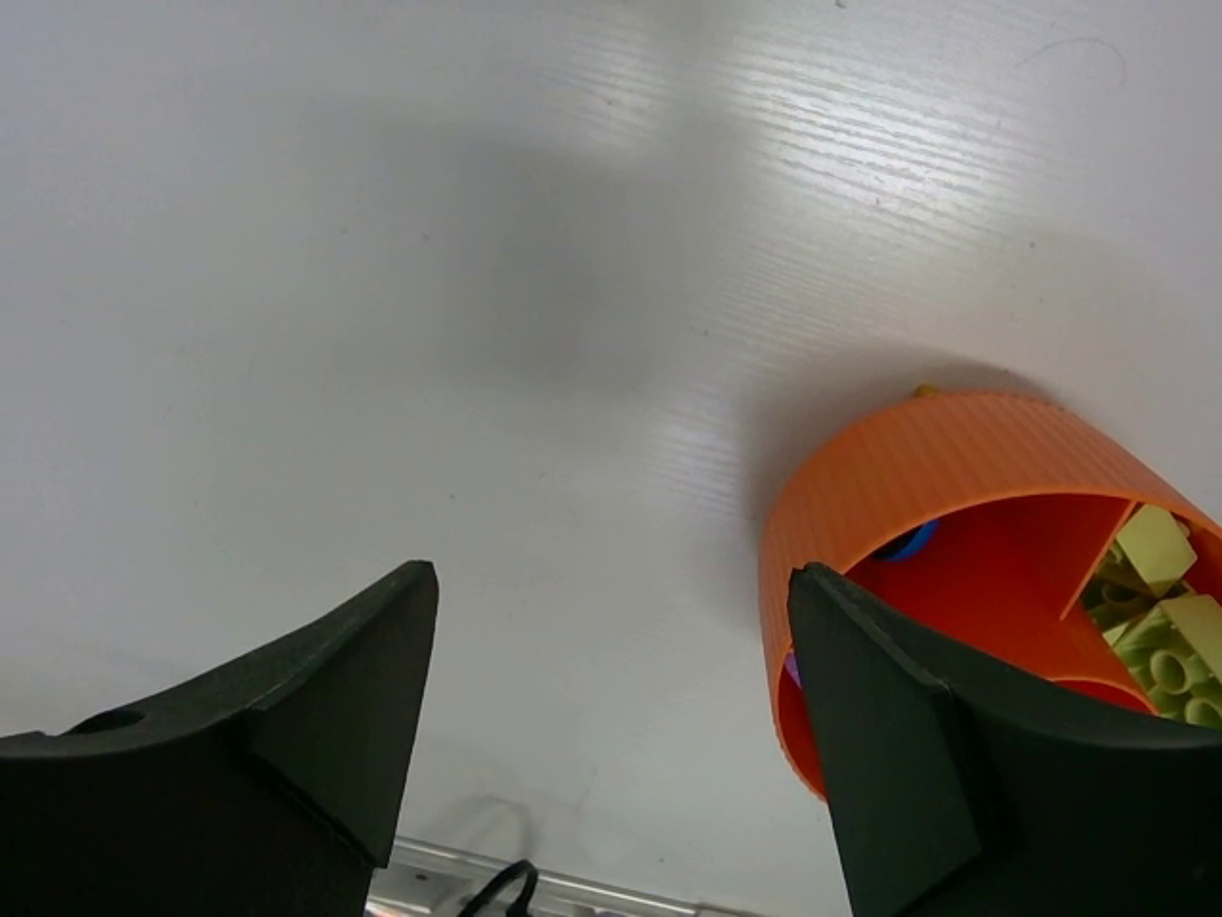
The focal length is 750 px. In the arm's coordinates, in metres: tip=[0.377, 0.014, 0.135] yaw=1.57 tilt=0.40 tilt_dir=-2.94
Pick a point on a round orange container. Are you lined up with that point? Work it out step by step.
Round orange container: pixel (1033, 491)
Spot straight below the gripper: (646, 344)
Gap right in the image ~ 0.107 m
Gap up in the image ~ -0.008 m
Image right, in the arm's axes = (cos(yaw), sin(yaw)) = (cos(1.57), sin(1.57)) = (0.001, 1.000)
Image up, in the arm's axes = (-sin(yaw), cos(yaw)) = (-1.000, 0.001)
Move = gap right * image right + gap up * image up = 0.107 * (0.001, 1.000) + (-0.008) * (-1.000, 0.001) = (0.008, 0.107) m
Target = tip + move = (0.377, 0.014) + (0.008, 0.107) = (0.385, 0.121) m
Distance to move = sqrt(0.008**2 + 0.107**2) = 0.107 m
Lined up (within 0.02 m)? 0.107 >= 0.02, so no
